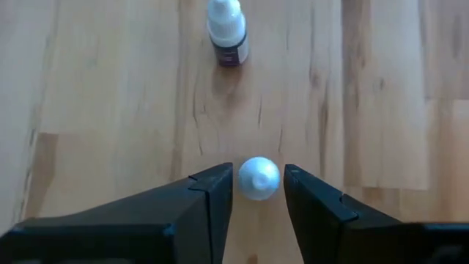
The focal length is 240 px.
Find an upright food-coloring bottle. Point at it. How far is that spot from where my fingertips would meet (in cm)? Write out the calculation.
Where the fingertips would meet: at (262, 174), depth ≈ 10.9 cm
Upright food-coloring bottle: at (258, 178), depth ≈ 10.8 cm
Forward = object depth - fingertip depth = 10.8 - 10.9 = -0.1 cm
Right of the fingertips ≈ -0.2 cm
Down from the fingertips ≈ 0.2 cm
Total distance = sqrt(forward^2 + right^2 + down^2) = sqrt((-0.1)^2 + (-0.2)^2 + 0.2^2) = 0.3 cm
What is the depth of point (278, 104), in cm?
13.6
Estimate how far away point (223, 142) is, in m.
0.13
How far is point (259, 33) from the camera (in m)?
0.14
